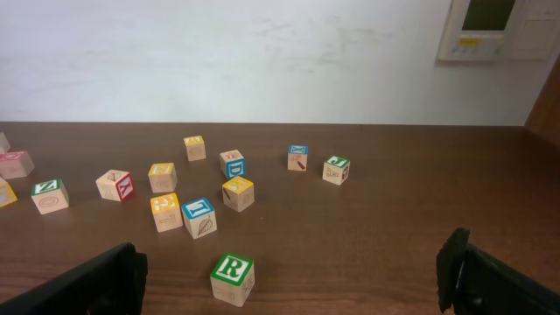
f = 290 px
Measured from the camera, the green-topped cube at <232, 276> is 25.0 cm away.
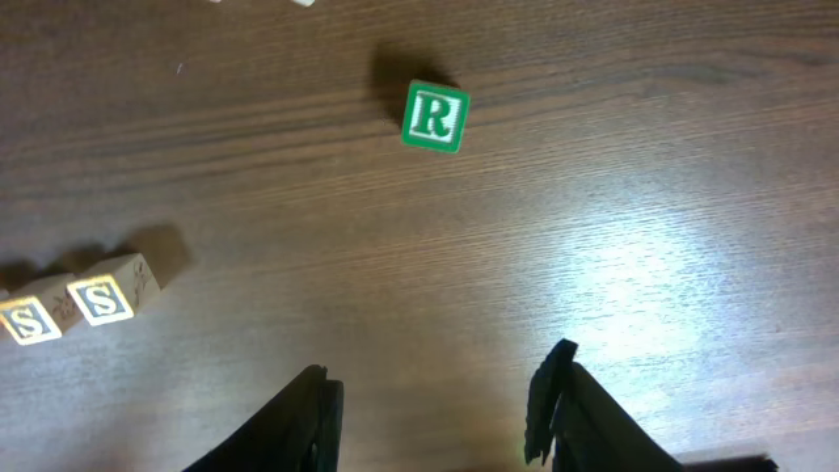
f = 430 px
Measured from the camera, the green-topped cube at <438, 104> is 21.3 cm away.
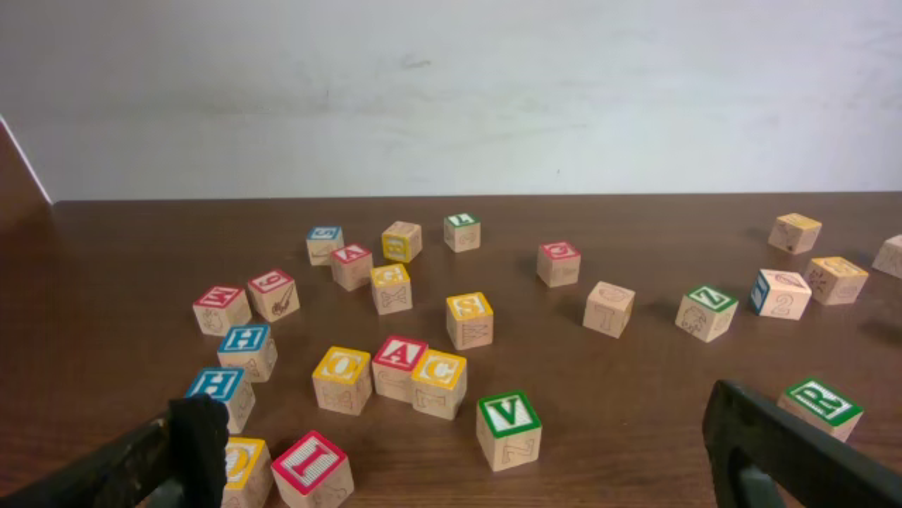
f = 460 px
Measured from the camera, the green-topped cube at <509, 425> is 26.2 cm away.
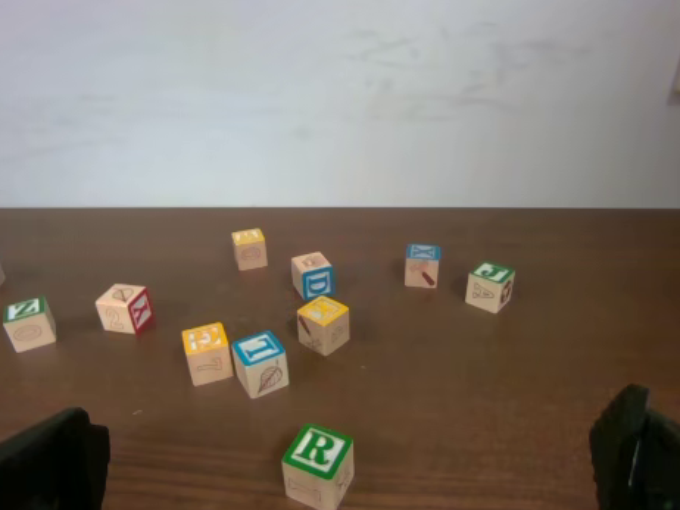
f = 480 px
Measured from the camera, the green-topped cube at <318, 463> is 25.2 cm away.
